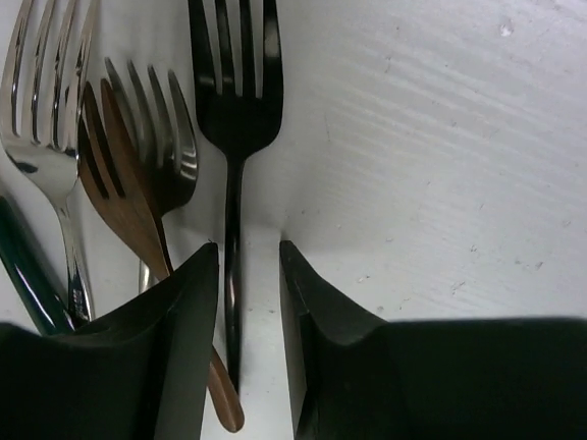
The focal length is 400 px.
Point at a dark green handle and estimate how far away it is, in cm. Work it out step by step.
Pixel: (44, 305)
Opposite edges: (10, 276), (36, 261)
Span in pixels = sqrt((36 - 10)^2 + (276 - 261)^2) = 30 px
True span: about 1.2 cm
Distance from the camera = focal length * true span / span in pixels = 400 * 1.2 / 30 = 16.0 cm
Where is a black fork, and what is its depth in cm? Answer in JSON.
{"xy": [242, 123], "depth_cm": 12.1}
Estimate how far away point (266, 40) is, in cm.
10.9
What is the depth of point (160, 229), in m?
0.132
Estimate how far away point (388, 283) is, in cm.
15.0
